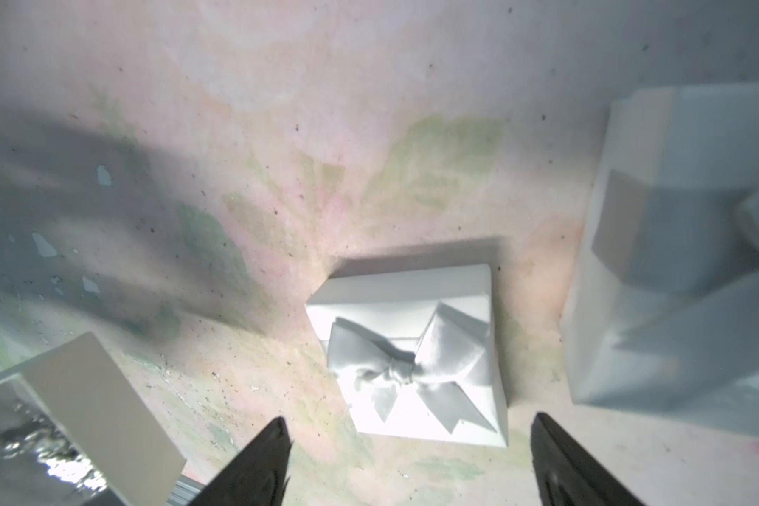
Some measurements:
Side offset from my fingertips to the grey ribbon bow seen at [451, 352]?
right by 1.7 centimeters
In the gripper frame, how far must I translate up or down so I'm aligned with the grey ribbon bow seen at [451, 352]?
up by 1.5 centimeters
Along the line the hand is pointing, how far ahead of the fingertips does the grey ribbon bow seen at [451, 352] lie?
1.7 centimeters
